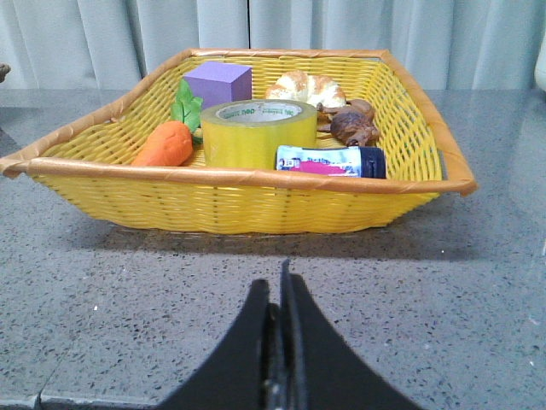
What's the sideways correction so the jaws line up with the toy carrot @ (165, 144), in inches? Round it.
Left by 4 inches.

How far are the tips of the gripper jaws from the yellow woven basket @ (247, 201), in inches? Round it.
6 inches.

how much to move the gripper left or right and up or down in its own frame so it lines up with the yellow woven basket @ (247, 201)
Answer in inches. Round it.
Left by 1 inch and down by 1 inch.

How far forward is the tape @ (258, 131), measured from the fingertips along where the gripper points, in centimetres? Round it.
25 centimetres.

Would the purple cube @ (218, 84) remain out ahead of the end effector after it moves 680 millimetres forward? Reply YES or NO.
NO.

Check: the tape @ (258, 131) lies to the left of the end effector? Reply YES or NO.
YES.

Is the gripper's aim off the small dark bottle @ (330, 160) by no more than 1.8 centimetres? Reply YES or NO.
NO.

